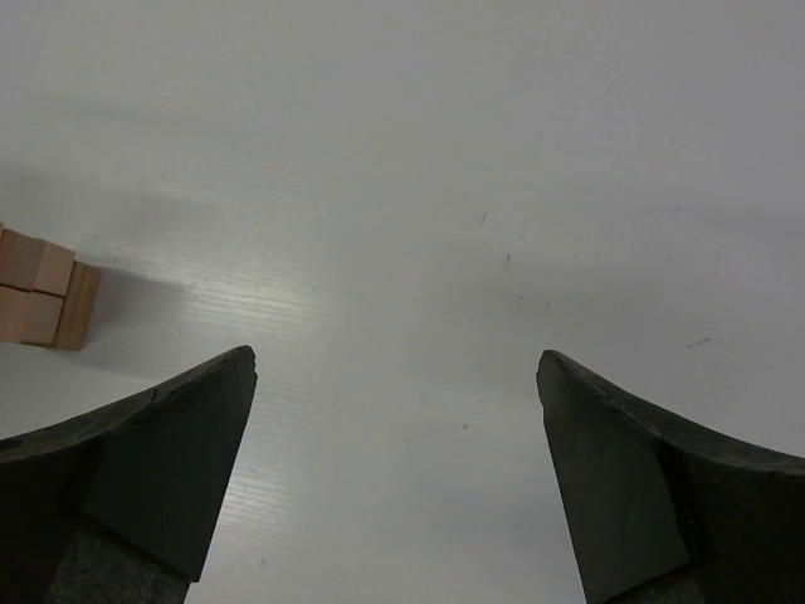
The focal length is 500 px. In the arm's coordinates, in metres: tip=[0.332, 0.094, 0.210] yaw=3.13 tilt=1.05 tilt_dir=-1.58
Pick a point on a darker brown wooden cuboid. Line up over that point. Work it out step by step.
Darker brown wooden cuboid: pixel (48, 290)
Spot straight below the gripper: (405, 376)
Gap right in the image ≈ -0.222 m
Gap up in the image ≈ 0.049 m
Image right, in the arm's axes = (cos(yaw), sin(yaw)) = (cos(3.13), sin(3.13)) = (-1.000, 0.012)
Image up, in the arm's axes = (-sin(yaw), cos(yaw)) = (-0.012, -1.000)
Move = gap right × image right + gap up × image up = -0.222 × (-1.000, 0.012) + 0.049 × (-0.012, -1.000) = (0.221, -0.052) m
New position = tip + move = (0.332, 0.094) + (0.221, -0.052) = (0.553, 0.042) m
Distance to move = √(0.221² + (-0.052)²) = 0.227 m
Already lined up (within 0.02 m)? 0.227 ≥ 0.02, so no
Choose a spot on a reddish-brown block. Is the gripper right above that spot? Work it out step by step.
Reddish-brown block: pixel (84, 279)
Spot straight below the gripper: (405, 376)
Gap right in the image ≈ -0.221 m
Gap up in the image ≈ 0.062 m
Image right, in the arm's axes = (cos(yaw), sin(yaw)) = (cos(3.13), sin(3.13)) = (-1.000, 0.012)
Image up, in the arm's axes = (-sin(yaw), cos(yaw)) = (-0.012, -1.000)
Move = gap right × image right + gap up × image up = -0.221 × (-1.000, 0.012) + 0.062 × (-0.012, -1.000) = (0.220, -0.065) m
New position = tip + move = (0.332, 0.094) + (0.220, -0.065) = (0.552, 0.029) m
Distance to move = √(0.220² + (-0.065)²) = 0.229 m
Lined up (within 0.02 m)? 0.229 ≥ 0.02, so no
